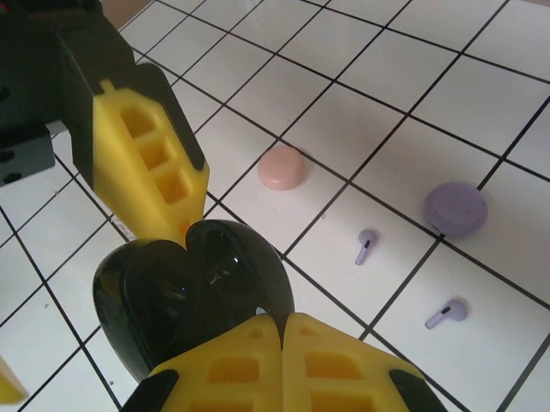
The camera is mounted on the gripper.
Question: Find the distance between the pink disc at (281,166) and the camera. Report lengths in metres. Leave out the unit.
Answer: 0.351

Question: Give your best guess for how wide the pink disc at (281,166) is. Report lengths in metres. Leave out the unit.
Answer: 0.050

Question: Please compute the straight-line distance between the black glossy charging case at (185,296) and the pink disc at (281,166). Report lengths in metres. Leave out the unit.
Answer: 0.273

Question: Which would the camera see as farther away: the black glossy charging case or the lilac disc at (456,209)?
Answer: lilac disc

